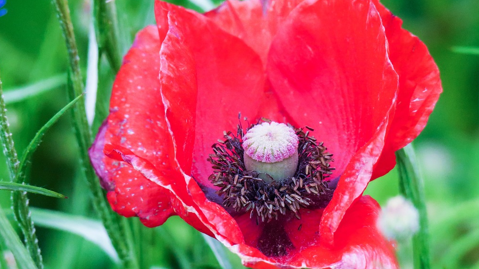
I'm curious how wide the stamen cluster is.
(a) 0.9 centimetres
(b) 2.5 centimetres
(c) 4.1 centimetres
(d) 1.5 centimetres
b
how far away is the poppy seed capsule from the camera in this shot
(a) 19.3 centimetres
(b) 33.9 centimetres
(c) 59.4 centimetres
a
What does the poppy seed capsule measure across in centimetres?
1.2 centimetres
